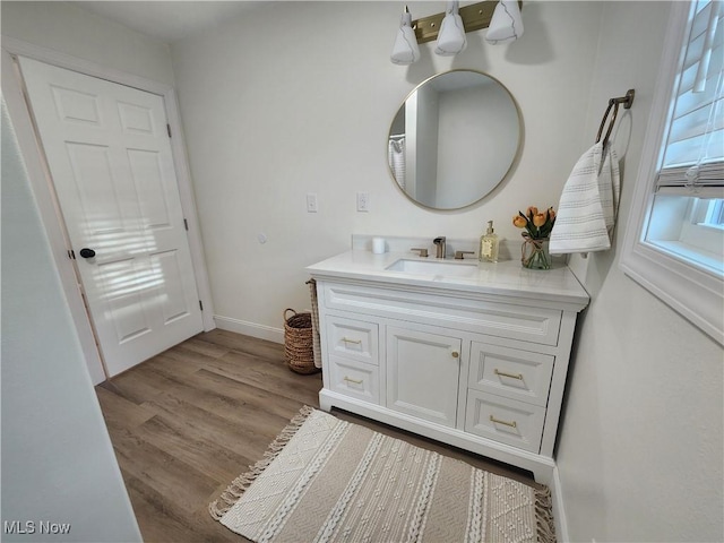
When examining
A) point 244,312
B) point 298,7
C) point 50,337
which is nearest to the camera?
point 50,337

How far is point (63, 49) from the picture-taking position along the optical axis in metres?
1.73

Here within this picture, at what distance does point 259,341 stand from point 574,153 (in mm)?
2516

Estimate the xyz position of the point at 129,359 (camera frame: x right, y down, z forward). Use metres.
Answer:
(-1.72, 0.65, 2.20)

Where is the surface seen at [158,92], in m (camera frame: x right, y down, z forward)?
(-1.51, -1.34, 2.22)

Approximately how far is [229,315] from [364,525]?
209 centimetres

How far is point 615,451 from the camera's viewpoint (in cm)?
73

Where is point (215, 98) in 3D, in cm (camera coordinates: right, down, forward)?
(-107, -126, 218)

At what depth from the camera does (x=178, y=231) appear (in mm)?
2449

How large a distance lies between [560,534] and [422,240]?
54.3 inches

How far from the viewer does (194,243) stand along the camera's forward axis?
2.57m

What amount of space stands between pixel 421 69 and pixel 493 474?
79.6 inches

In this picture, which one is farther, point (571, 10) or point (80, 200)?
point (80, 200)

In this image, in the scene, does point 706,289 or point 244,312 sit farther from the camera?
point 244,312

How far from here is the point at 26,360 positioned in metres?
0.40

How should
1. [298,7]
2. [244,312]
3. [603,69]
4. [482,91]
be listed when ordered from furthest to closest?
1. [244,312]
2. [298,7]
3. [482,91]
4. [603,69]

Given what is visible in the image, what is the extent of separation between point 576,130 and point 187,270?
2841 mm

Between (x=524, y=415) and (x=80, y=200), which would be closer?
(x=524, y=415)

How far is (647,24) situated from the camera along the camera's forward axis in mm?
806

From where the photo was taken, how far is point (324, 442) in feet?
5.00

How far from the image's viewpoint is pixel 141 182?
2.16 m

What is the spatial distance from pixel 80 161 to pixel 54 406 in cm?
209

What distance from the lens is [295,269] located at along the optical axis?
226 cm
